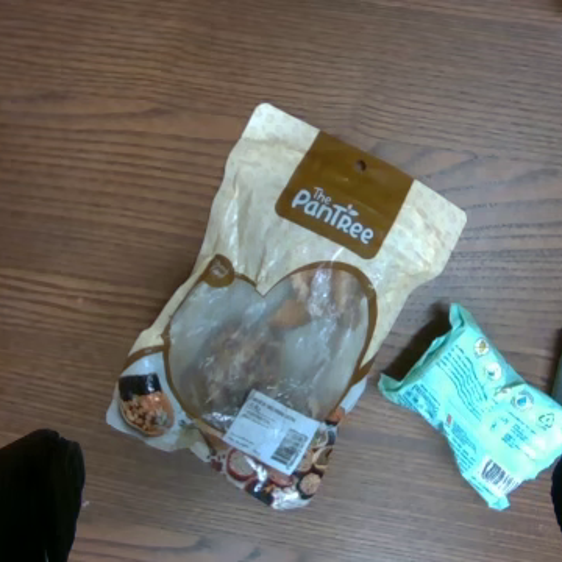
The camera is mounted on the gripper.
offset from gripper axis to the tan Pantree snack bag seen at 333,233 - 13 millimeters right / 36 millimeters down.
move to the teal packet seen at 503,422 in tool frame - 117 millimeters right / 141 millimeters down / 170 millimeters forward.
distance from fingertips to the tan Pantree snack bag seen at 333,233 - 220 millimeters.
